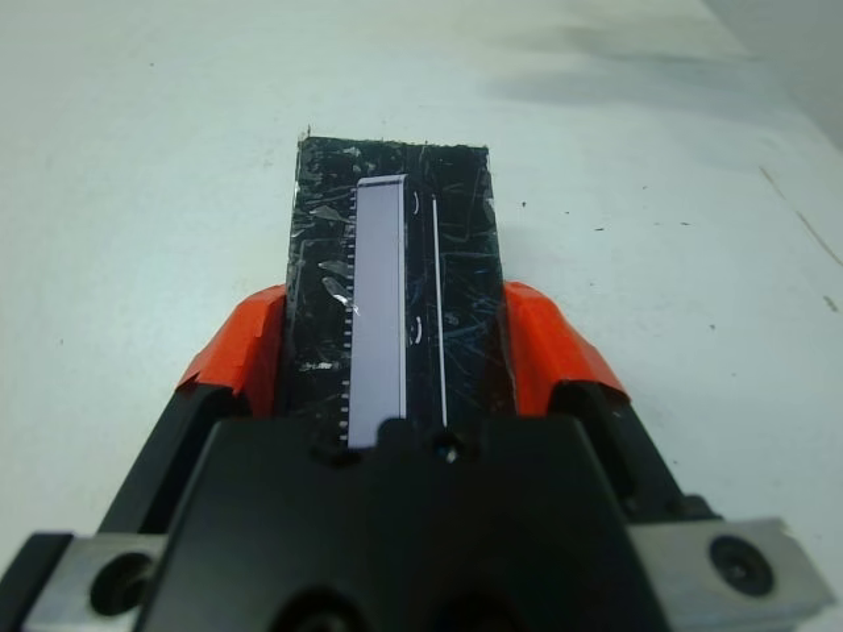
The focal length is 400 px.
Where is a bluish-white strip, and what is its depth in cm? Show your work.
Location: (376, 302)
Opposite edges: (353, 311), (405, 311)
Span in the image = 405 - 353 = 52 px
Actual span: about 1.4 cm
Depth = focal length * actual span / span in the image = 400 * 1.4 / 52 = 10.8 cm
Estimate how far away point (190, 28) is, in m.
0.263
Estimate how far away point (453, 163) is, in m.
0.126
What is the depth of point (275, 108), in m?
0.211
